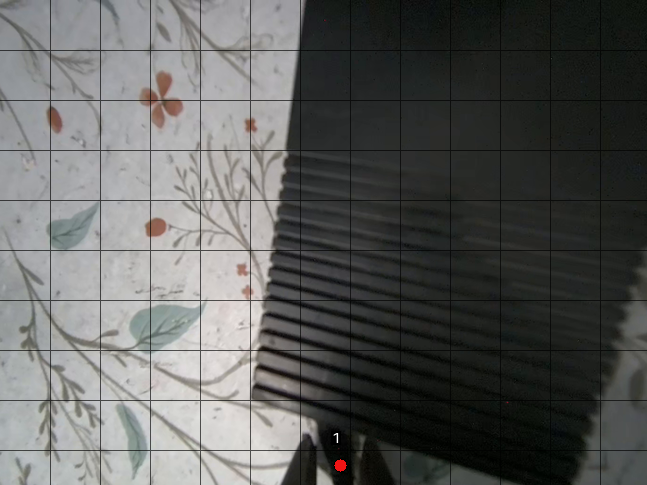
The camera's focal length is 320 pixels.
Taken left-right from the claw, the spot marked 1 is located 0.2 centimeters to the right.
